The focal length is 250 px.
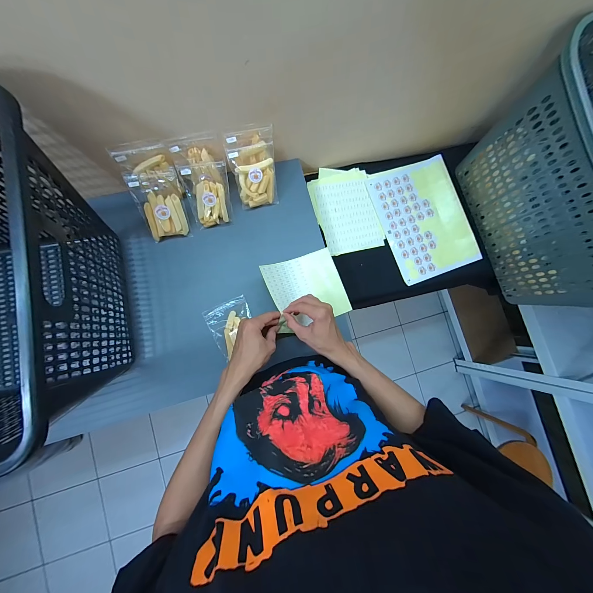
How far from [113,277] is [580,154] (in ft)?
2.906

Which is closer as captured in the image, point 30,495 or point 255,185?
point 255,185

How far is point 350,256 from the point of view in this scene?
0.696 metres

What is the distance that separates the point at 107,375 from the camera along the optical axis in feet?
1.374

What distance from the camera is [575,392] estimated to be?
95.9 cm

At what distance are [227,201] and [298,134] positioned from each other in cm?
35.7

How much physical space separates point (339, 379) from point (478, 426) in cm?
148.9

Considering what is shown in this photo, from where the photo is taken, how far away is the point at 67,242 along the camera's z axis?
0.346m

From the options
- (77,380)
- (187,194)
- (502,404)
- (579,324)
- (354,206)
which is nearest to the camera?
(77,380)

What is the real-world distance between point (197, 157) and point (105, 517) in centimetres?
180.1

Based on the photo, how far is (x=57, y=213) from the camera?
338 mm

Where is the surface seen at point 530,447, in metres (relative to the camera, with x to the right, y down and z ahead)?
(1.012, 0.652, 1.082)

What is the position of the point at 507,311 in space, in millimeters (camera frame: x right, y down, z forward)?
(1218, 88, 1443)

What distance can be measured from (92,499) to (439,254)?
76.35 inches

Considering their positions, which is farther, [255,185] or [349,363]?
[255,185]

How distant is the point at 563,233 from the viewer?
0.527 meters

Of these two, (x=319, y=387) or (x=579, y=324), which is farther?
(x=579, y=324)

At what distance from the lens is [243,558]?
199 millimetres

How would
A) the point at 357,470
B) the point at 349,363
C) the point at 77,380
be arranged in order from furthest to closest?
the point at 349,363, the point at 77,380, the point at 357,470

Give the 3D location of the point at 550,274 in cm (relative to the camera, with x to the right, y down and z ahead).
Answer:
(59.3, -5.2, 58.3)

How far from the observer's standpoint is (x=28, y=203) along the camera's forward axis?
27.3cm

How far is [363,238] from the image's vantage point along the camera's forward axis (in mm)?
705

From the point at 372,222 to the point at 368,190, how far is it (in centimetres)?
9.4
